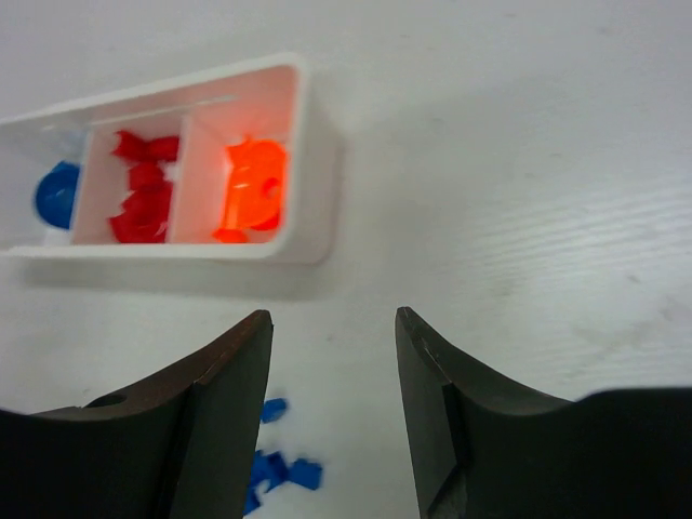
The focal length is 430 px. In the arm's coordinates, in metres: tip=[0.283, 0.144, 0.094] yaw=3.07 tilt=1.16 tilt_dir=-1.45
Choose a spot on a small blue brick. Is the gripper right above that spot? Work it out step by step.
Small blue brick: at (306, 475)
Where the gripper would land: (403, 333)
Error right in the picture ≈ -0.053 m
Error up in the picture ≈ -0.070 m
Picture right, in the arm's axes = (cos(yaw), sin(yaw)) = (cos(3.07), sin(3.07)) = (-0.997, 0.072)
Picture up, in the arm's axes = (-sin(yaw), cos(yaw)) = (-0.072, -0.997)
Move = error right * picture right + error up * picture up = -0.053 * (-0.997, 0.072) + (-0.070) * (-0.072, -0.997) = (0.058, 0.066) m
New position = tip + move = (0.283, 0.144) + (0.058, 0.066) = (0.341, 0.210) m
Distance to move = sqrt(0.058^2 + 0.066^2) = 0.088 m
Lined up (within 0.02 m)? 0.088 >= 0.02, so no
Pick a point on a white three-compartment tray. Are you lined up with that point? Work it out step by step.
White three-compartment tray: at (261, 97)
Where the gripper would land: (403, 333)
Error right in the picture ≈ -0.057 m
Error up in the picture ≈ 0.123 m
Picture right, in the arm's axes = (cos(yaw), sin(yaw)) = (cos(3.07), sin(3.07)) = (-0.997, 0.072)
Picture up, in the arm's axes = (-sin(yaw), cos(yaw)) = (-0.072, -0.997)
Move = error right * picture right + error up * picture up = -0.057 * (-0.997, 0.072) + 0.123 * (-0.072, -0.997) = (0.048, -0.127) m
New position = tip + move = (0.283, 0.144) + (0.048, -0.127) = (0.331, 0.017) m
Distance to move = sqrt(0.048^2 + (-0.127)^2) = 0.136 m
Lined up (within 0.02 m)? 0.136 >= 0.02, so no
